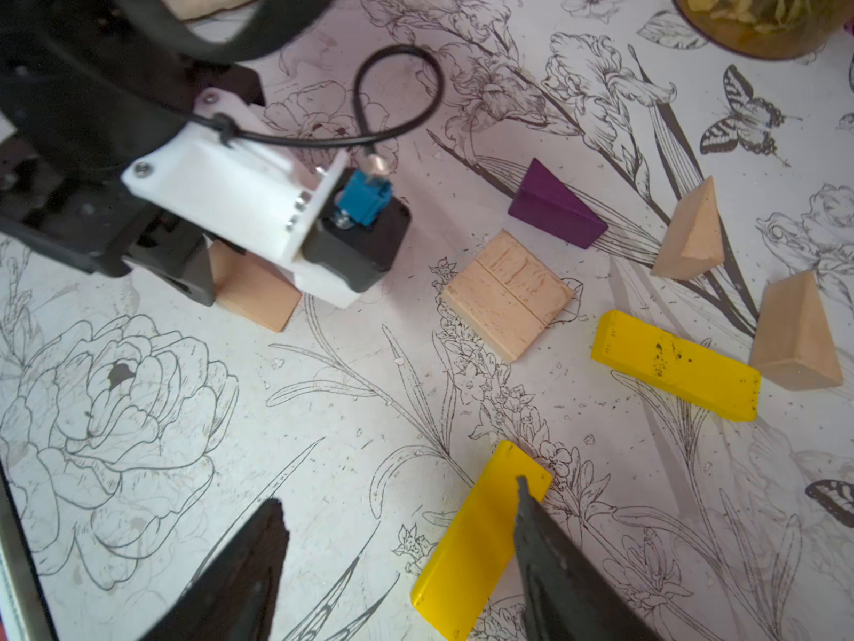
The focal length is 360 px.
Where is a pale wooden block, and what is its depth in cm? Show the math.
Pixel: (792, 350)
Edges: (772, 284), (802, 389)
Span in the image = √((802 - 772)² + (389 - 284)²) = 109 px
True span ≈ 6.5 cm
Depth = focal length × true span / span in the image = 360 × 6.5 / 109 = 21.5 cm
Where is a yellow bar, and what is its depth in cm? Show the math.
Pixel: (667, 361)
Edges: (668, 391), (689, 341)
Span in the image = √((689 - 668)² + (391 - 341)²) = 54 px
True span ≈ 3.3 cm
Depth = focal length × true span / span in the image = 360 × 3.3 / 54 = 22.0 cm
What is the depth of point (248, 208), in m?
0.132
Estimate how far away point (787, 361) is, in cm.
20.7
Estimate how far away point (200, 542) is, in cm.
19.5
